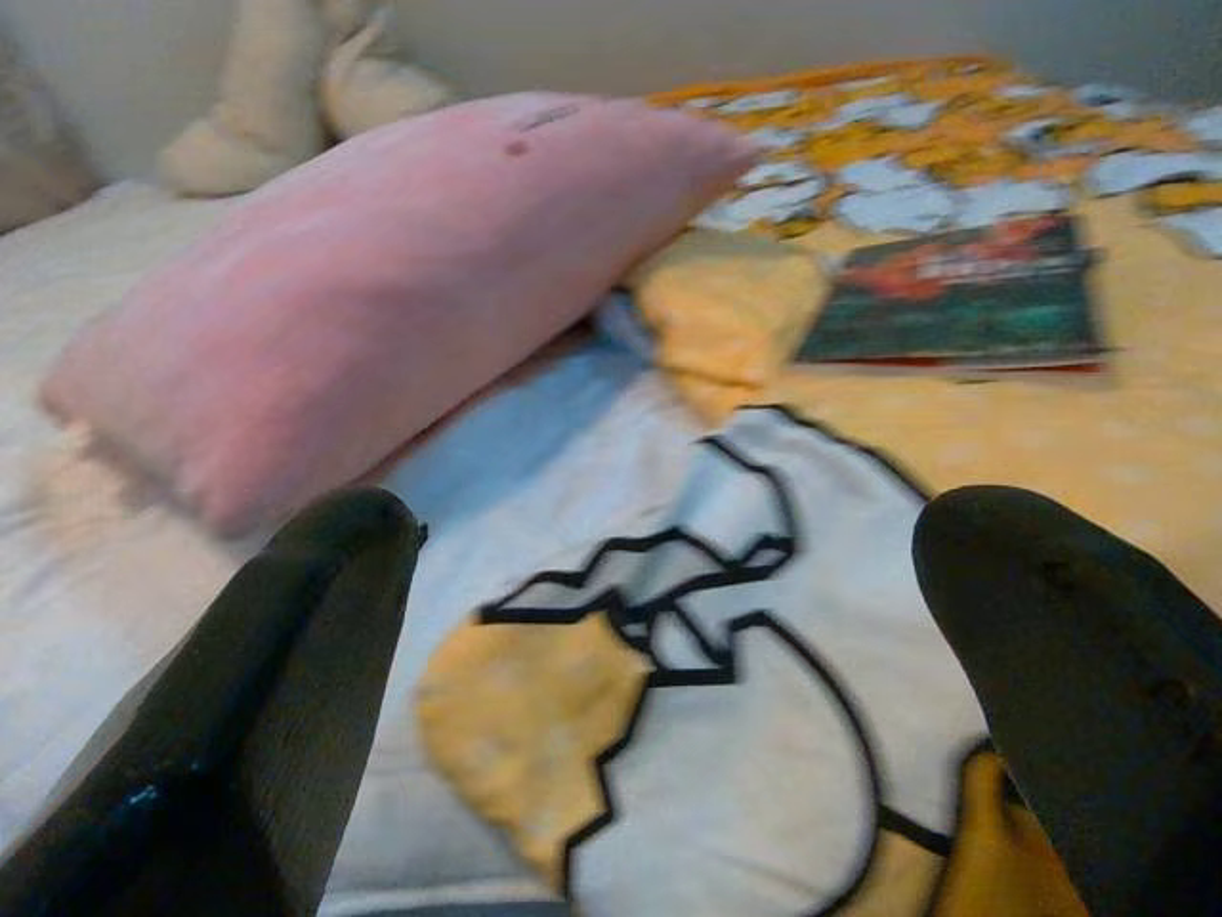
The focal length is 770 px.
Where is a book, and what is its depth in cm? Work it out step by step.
Location: (995, 297)
Opposite edges: (831, 292), (1087, 292)
Apparent size = 1087 - 831 = 256 px
Actual size: about 13.9 cm
Distance = focal length * actual size / apparent size = 770 * 13.9 / 256 = 41.8 cm
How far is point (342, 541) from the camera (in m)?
0.082
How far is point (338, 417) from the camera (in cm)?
32.3
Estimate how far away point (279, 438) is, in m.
0.304
